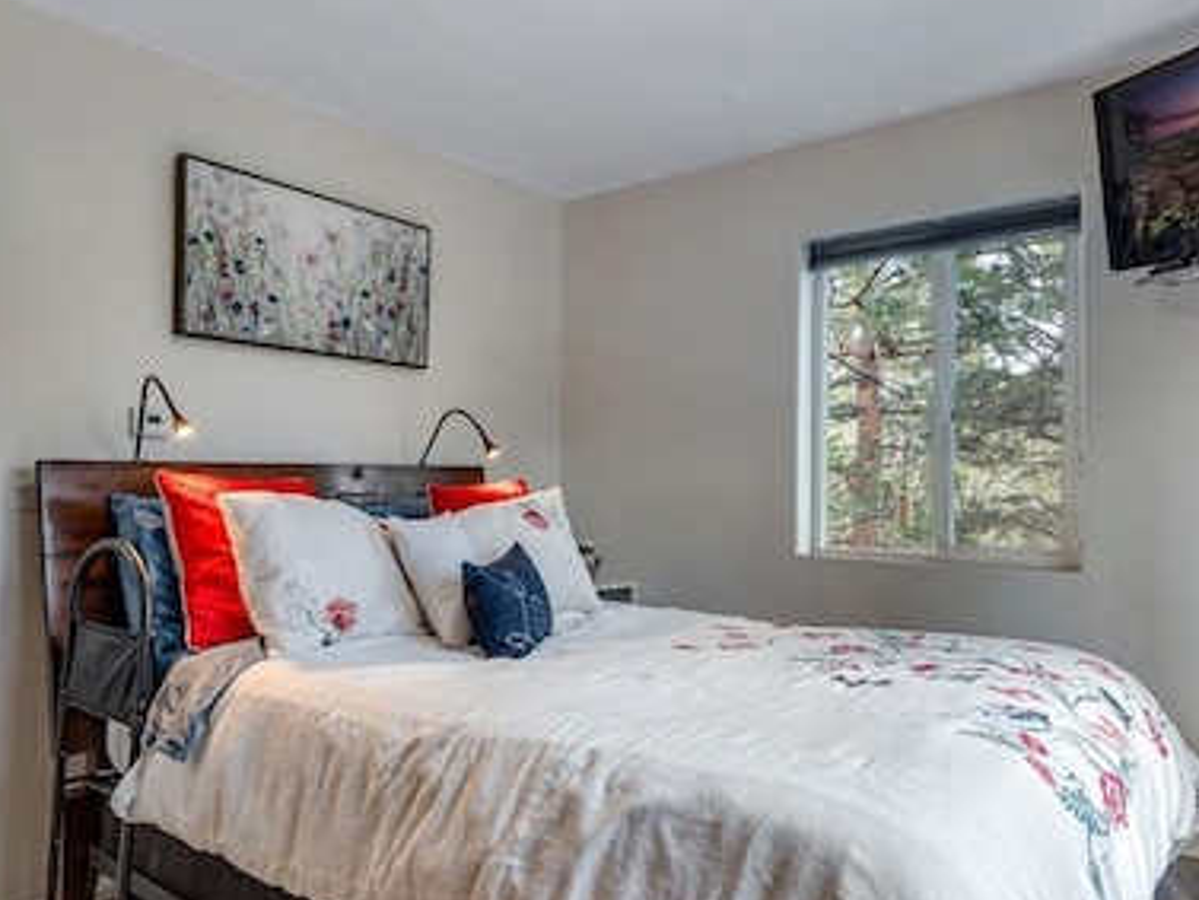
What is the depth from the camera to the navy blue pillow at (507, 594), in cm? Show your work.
Edge pixels: (512, 544), (512, 658)
Real size across the line of sight ~ 29.1 cm
Apparent size = 658 - 544 = 114 px
Focal length ~ 930 px
Distance = focal length * real size / apparent size = 930 * 29.1 / 114 = 237.4 cm
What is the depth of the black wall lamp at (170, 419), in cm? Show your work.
Edge pixels: (147, 373), (180, 441)
Real size across the line of sight ~ 22.9 cm
Apparent size = sqrt((180 - 147)**2 + (441 - 373)**2) = 76 px
Distance = focal length * real size / apparent size = 930 * 22.9 / 76 = 280.2 cm
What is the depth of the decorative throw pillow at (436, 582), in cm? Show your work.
Edge pixels: (414, 519), (468, 646)
Real size across the line of sight ~ 37.2 cm
Apparent size = sqrt((468 - 414)**2 + (646 - 519)**2) = 138 px
Distance = focal length * real size / apparent size = 930 * 37.2 / 138 = 250.7 cm
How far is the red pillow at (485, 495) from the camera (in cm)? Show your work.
Edge pixels: (428, 499), (530, 491)
Real size across the line of sight ~ 35.6 cm
Apparent size = sqrt((530 - 428)**2 + (499 - 491)**2) = 102 px
Distance = focal length * real size / apparent size = 930 * 35.6 / 102 = 324.6 cm
